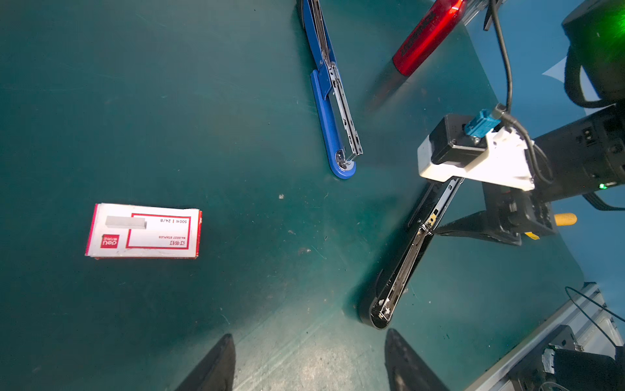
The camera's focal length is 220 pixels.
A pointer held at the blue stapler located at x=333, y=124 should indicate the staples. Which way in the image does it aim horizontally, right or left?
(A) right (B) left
B
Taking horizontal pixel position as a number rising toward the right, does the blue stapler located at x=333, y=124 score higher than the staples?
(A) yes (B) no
A
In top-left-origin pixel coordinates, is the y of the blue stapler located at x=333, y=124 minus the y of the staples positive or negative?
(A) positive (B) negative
B
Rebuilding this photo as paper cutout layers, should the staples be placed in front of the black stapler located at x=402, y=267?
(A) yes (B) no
A
